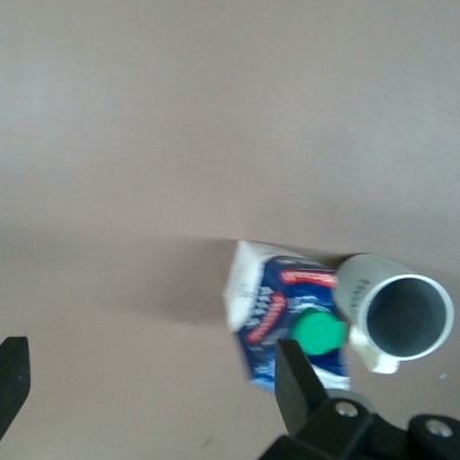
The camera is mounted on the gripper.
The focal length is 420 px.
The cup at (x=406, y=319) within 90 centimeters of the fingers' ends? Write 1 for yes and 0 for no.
1
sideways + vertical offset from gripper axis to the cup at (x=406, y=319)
In the tool frame, pointing the fingers straight at the cup at (x=406, y=319) calls for a shift of 24.4 centimeters to the right and 7.7 centimeters down.
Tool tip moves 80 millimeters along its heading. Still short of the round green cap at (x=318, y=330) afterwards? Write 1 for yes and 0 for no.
1
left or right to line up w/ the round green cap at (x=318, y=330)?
Right, I think.
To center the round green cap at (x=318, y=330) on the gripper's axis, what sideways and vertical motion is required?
Move the gripper 10.5 centimeters to the right and 3.3 centimeters down.
